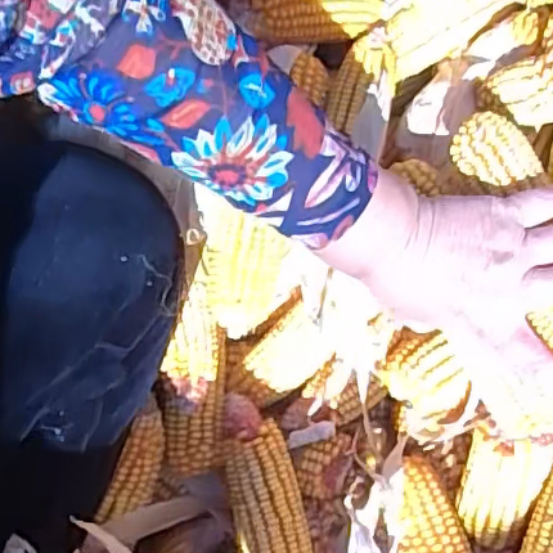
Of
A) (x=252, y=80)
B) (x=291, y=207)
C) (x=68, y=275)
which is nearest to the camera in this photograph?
(x=252, y=80)

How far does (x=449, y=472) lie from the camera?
1.864 feet

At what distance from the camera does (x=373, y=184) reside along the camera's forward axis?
1.248ft

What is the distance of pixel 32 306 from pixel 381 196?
195 mm

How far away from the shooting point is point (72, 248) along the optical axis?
1.339ft

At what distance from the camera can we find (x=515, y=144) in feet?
1.446

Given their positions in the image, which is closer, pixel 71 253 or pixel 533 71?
pixel 71 253

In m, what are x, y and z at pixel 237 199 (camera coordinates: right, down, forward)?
(-0.019, -0.039, 0.368)

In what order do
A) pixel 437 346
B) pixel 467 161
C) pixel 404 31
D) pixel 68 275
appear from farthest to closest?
pixel 404 31
pixel 437 346
pixel 467 161
pixel 68 275

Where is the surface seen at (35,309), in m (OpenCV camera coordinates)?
(-0.126, 0.017, 0.402)

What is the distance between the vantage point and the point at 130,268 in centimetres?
42.7

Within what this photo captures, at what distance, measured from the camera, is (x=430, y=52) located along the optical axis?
22.87 inches

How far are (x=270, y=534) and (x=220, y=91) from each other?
33.5cm

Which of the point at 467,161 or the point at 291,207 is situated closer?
the point at 291,207

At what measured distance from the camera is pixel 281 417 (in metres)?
0.566

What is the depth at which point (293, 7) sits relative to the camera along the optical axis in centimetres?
52.9

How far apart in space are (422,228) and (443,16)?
23.9cm

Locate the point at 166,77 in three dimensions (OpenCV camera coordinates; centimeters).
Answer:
(-4.4, -8.1, 30.0)

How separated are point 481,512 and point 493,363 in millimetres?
106

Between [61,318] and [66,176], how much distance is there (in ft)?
0.269

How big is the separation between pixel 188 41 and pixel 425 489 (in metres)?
0.361

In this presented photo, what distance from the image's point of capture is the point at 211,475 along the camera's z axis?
1.898 ft

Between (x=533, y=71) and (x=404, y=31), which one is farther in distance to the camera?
(x=404, y=31)
